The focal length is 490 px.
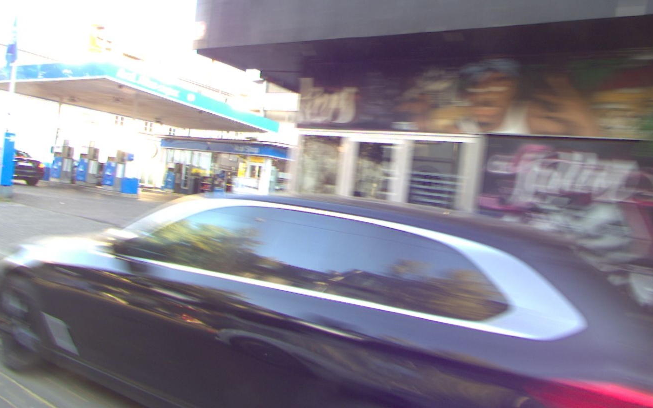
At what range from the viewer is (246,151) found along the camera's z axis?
26.9 metres

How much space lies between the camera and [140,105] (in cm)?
2312

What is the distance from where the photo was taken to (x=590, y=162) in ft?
19.2

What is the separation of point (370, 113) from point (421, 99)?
2.97 feet

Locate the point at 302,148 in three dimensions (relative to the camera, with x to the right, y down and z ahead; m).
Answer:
(-0.41, -0.94, 8.81)

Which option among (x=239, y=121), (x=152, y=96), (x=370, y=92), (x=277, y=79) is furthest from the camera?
(x=239, y=121)

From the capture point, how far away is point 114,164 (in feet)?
70.3

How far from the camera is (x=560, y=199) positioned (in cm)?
604

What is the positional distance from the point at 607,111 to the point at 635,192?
107cm

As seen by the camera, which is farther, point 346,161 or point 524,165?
point 346,161

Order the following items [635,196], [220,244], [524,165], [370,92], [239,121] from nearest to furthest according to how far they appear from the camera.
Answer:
[220,244]
[635,196]
[524,165]
[370,92]
[239,121]

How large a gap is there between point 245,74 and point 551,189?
6319 millimetres

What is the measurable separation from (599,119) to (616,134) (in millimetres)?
270

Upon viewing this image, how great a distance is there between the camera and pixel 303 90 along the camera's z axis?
867 centimetres

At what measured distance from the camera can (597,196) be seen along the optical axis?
578 cm

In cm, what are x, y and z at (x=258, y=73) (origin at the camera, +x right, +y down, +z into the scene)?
(-134, -251, 1003)

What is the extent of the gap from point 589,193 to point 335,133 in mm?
4076

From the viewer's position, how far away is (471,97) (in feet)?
22.8

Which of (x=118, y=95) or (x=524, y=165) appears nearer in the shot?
(x=524, y=165)

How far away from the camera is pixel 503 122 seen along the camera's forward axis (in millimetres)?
6678

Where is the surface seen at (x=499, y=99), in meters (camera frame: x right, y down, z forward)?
(2.43, -1.41, 6.76)

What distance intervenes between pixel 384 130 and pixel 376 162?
509 centimetres

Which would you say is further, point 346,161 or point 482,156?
point 346,161
